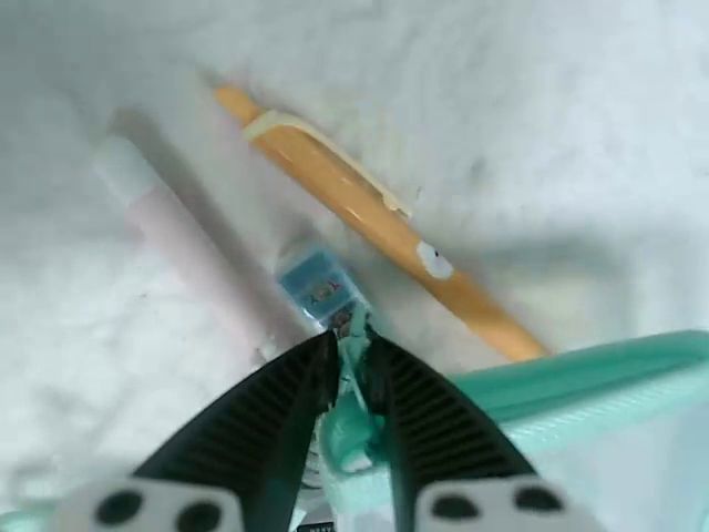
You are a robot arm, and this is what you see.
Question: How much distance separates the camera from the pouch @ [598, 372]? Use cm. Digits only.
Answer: 13.8

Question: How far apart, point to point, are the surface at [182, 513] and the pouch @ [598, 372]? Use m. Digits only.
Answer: 0.113

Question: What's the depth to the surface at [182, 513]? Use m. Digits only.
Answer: 0.071

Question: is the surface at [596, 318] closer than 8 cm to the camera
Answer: No

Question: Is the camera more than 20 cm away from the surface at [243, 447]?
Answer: No

